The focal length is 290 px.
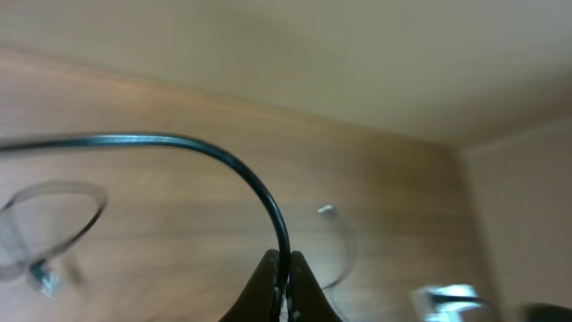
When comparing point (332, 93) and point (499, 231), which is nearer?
point (332, 93)

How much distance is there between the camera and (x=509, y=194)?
2.561 ft

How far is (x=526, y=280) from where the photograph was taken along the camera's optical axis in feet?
2.435

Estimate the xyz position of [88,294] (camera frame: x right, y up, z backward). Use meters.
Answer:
(-0.222, -0.148, -0.320)

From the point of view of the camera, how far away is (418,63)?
46.3 centimetres

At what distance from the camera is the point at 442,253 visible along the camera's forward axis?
0.659 metres

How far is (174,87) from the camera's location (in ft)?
1.451

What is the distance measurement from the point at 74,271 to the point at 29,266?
41 mm

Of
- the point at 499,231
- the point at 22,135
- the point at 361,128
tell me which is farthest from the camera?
the point at 499,231

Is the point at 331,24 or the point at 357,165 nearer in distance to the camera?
the point at 331,24

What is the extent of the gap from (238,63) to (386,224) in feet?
1.378

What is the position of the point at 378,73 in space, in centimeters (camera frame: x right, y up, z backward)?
(15.3, 14.6, -48.1)

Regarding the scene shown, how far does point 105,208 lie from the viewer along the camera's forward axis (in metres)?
0.351

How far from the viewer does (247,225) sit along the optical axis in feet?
1.438

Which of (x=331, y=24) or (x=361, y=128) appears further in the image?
(x=361, y=128)

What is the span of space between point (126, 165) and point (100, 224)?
0.079 metres

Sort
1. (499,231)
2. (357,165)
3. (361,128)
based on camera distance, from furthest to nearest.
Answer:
(499,231), (361,128), (357,165)

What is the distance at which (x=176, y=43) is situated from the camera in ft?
1.264

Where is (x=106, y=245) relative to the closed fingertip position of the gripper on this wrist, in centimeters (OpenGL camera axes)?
(-21.3, -6.6, -24.6)

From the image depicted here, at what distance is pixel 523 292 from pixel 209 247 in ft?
2.726

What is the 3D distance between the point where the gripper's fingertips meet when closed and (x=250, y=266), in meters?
0.354

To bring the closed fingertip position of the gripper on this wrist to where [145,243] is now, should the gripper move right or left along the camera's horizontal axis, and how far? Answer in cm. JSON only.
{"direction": "left", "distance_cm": 17.7}

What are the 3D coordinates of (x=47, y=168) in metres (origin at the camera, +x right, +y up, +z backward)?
(-0.278, -0.008, -0.333)

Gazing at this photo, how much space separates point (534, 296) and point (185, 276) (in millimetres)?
858

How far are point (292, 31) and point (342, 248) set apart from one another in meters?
0.366

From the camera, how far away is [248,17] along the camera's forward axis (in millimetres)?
350

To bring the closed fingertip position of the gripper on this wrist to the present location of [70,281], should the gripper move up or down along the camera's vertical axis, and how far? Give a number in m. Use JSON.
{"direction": "down", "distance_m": 0.098}
